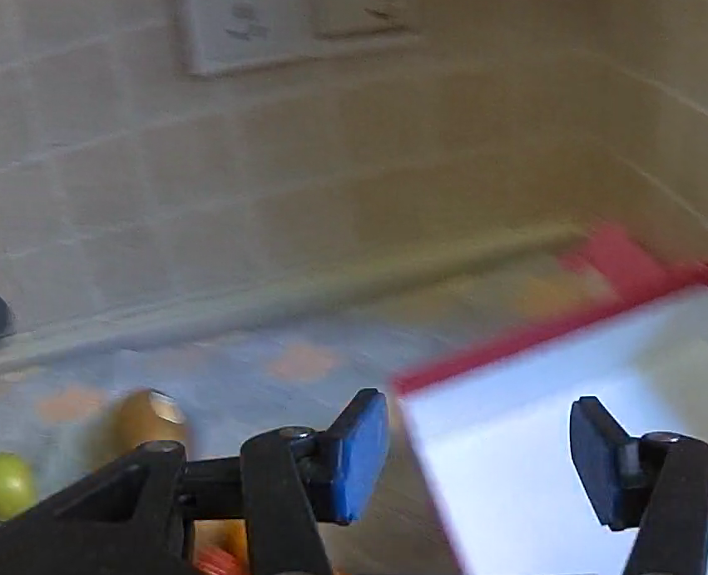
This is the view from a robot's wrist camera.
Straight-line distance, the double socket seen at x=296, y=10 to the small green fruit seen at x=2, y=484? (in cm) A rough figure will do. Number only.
39
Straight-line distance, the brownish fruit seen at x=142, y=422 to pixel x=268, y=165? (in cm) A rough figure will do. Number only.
22
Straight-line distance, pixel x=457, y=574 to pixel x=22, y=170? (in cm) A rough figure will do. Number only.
42
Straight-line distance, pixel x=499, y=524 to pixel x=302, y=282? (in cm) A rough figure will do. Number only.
28
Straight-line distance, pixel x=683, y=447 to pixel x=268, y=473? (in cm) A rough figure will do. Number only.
6
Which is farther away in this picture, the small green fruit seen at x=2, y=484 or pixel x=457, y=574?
small green fruit seen at x=2, y=484
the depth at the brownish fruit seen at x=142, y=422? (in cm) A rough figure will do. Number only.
39
